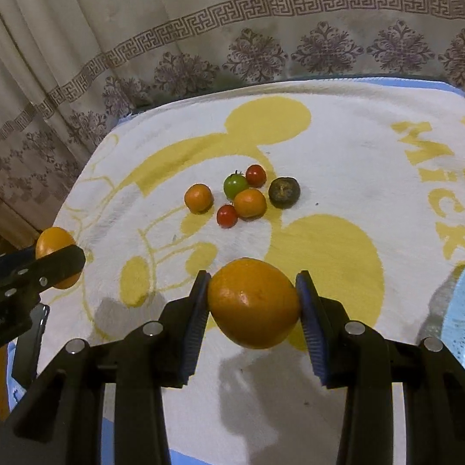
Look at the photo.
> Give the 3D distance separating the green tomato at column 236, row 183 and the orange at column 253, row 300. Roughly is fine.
They're about 0.25 metres apart.
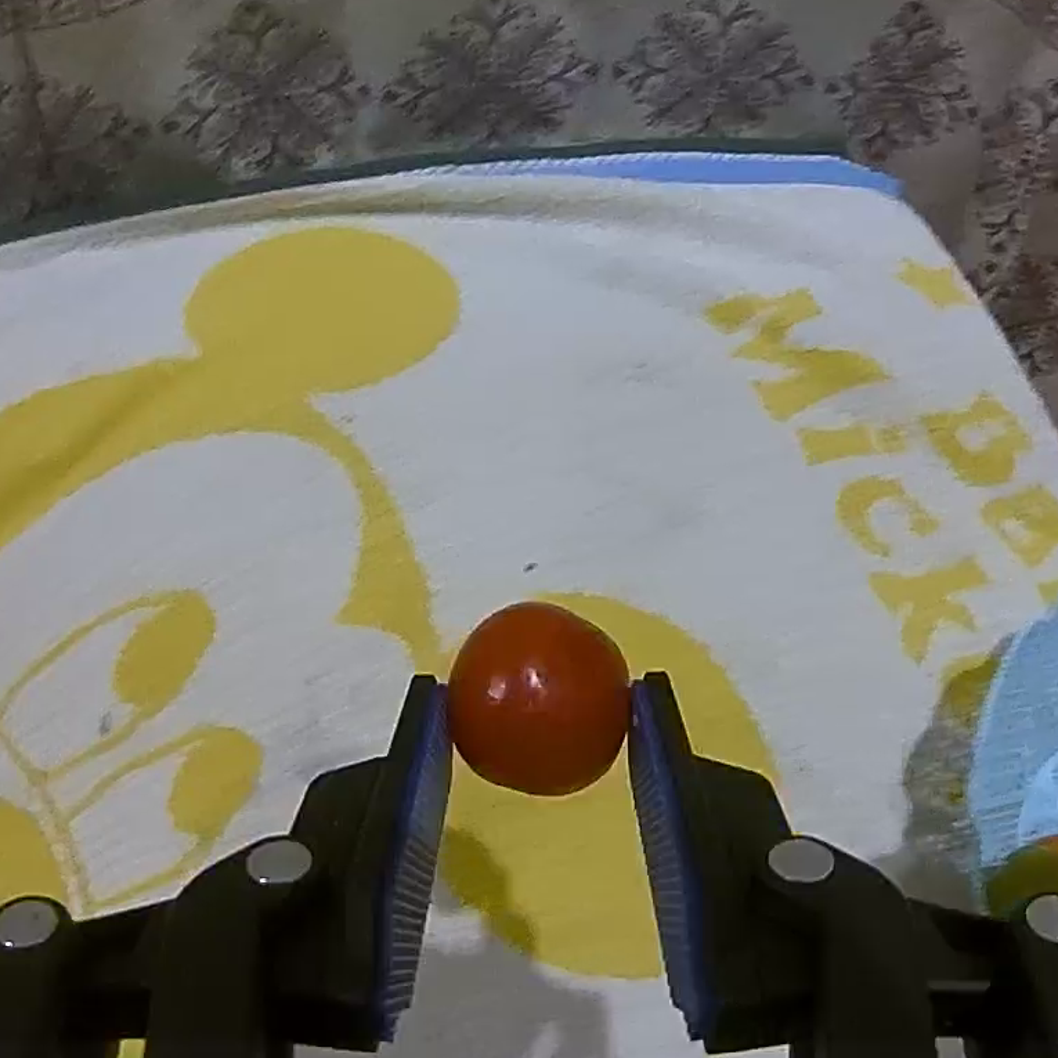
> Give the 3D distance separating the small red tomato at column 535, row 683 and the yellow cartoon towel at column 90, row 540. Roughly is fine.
They're about 0.31 metres apart.
